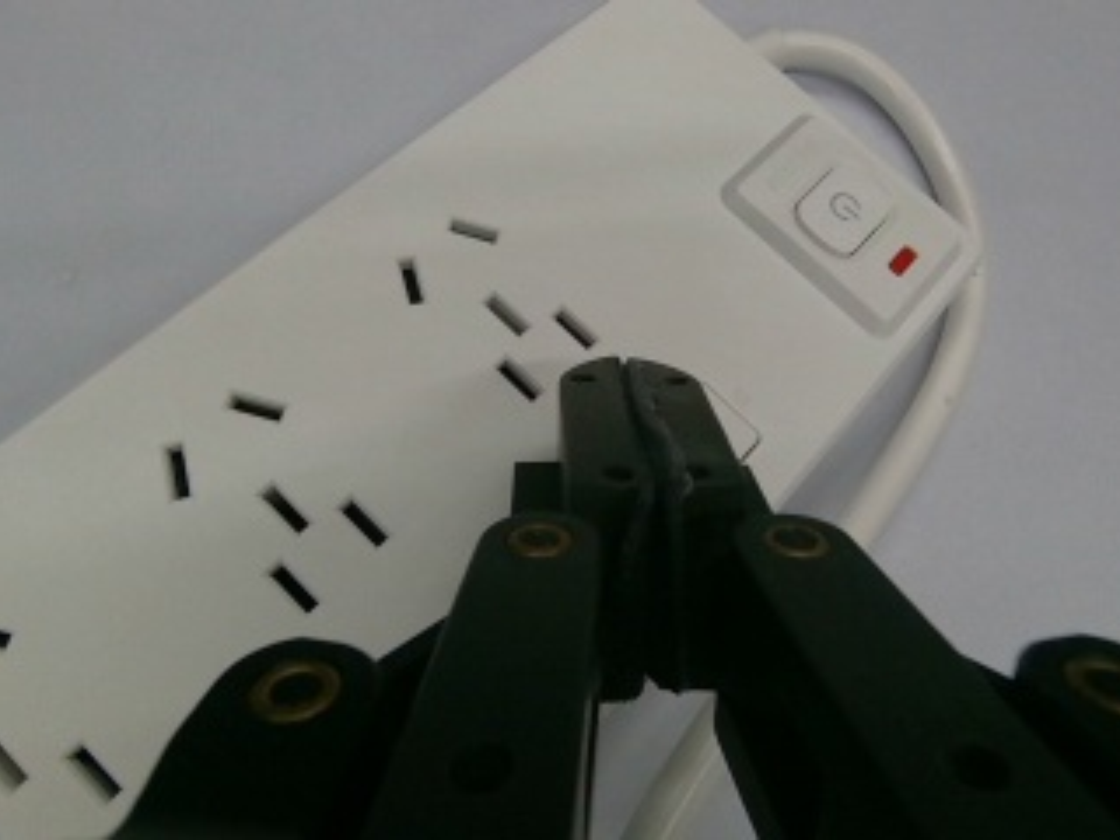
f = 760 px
Q: With the camera at the origin and axes x right, y down, z forward, what are the coordinates of the switch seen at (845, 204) in millimetres?
A: (48, -38, 134)
Q: Where is the power strip located with respect to the camera? Answer as x, y, z in millimetres, with axes x right, y down, z forward.
A: (-45, 11, 106)
